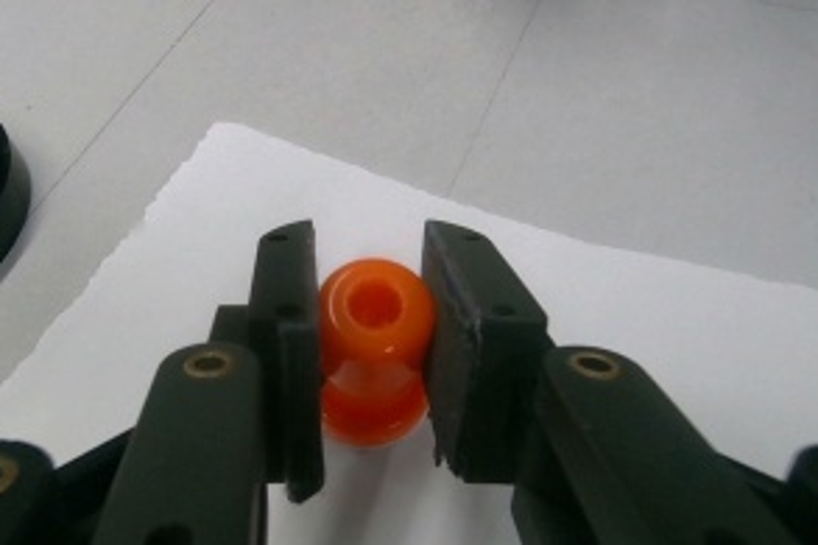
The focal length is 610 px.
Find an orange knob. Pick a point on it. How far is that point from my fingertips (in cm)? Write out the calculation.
Where the fingertips would meet: pixel (353, 309), depth: about 10.8 cm
Orange knob: pixel (372, 297), depth: about 9.7 cm
Ahead = object depth - fingertip depth = 9.7 - 10.8 = -1.1 cm
Right of the fingertips: about 0.3 cm
Down from the fingertips: about -0.1 cm
Straight-line distance = sqrt(ahead^2 + right^2 + down^2) = sqrt((-1.1)^2 + 0.3^2 + (-0.1)^2) = 1.1 cm
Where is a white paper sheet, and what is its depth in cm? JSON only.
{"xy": [785, 361], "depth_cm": 11.4}
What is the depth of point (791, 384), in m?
0.11
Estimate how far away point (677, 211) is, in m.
0.13
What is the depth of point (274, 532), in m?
0.11
